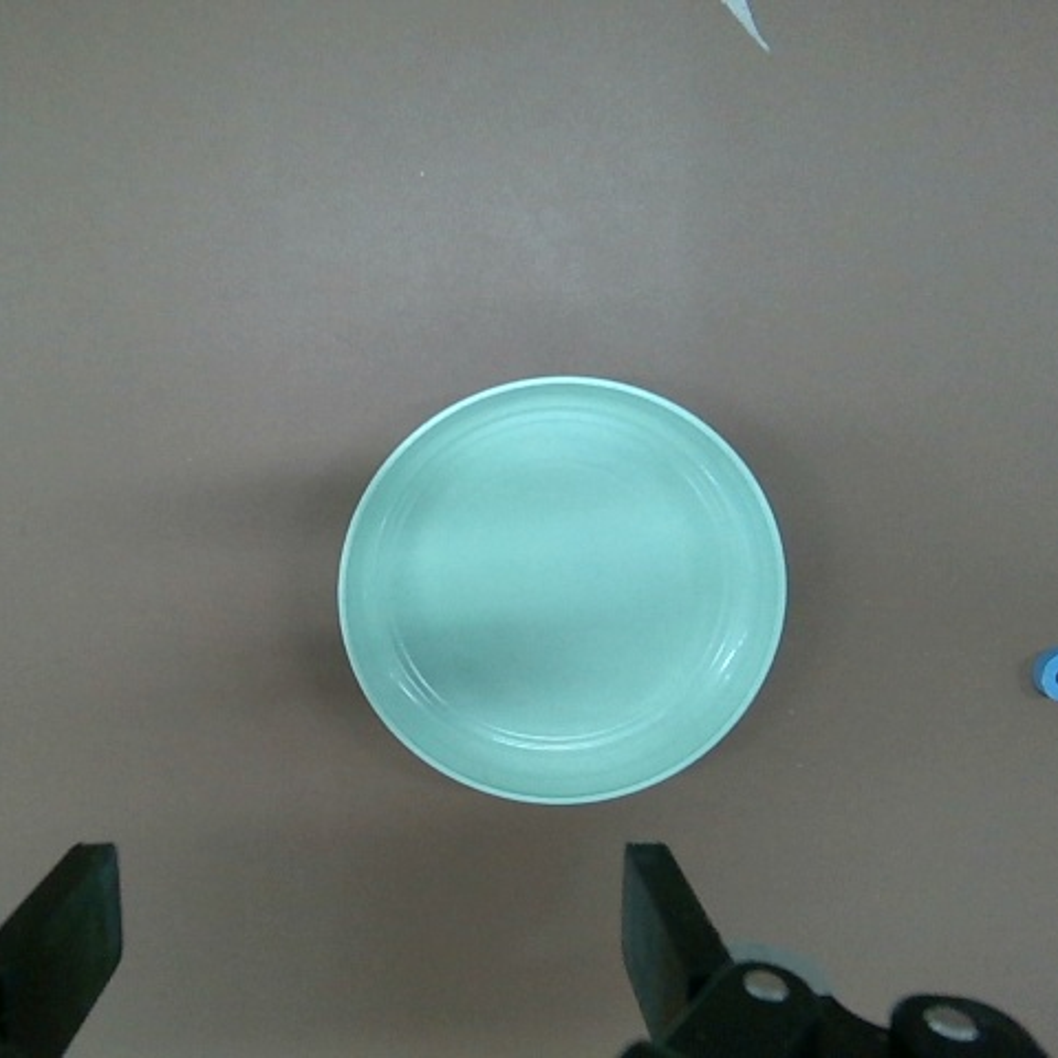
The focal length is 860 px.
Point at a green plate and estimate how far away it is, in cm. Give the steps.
Position in the image: (565, 587)
Endpoints: (338, 590), (785, 590)
Span in the image = 785 - 338 = 447 px
Physical span ≈ 19.7 cm
Depth = focal length × physical span / span in the image = 860 × 19.7 / 447 = 37.9 cm
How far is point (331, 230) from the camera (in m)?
0.379
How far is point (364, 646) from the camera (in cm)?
39.4
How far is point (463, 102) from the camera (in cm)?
36.5
